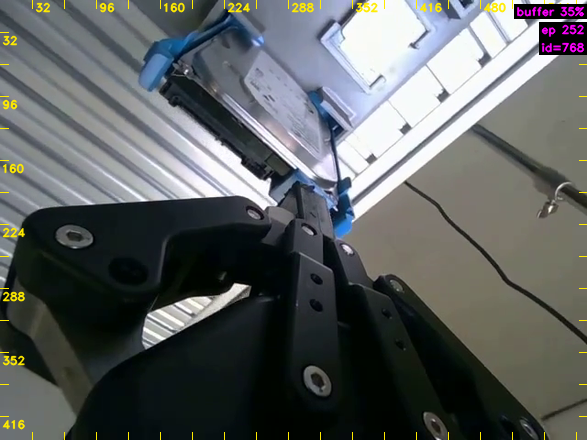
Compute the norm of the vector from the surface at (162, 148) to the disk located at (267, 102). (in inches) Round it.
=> 7
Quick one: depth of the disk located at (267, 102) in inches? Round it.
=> 8
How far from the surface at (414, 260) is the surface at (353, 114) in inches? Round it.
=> 48
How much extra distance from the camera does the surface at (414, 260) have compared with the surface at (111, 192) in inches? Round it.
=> 42
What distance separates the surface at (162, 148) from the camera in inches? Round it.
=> 13
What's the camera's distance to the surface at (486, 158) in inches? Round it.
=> 46
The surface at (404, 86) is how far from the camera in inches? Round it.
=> 12
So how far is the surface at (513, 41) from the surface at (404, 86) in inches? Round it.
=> 4
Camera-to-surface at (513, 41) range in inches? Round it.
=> 11
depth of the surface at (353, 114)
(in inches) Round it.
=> 12
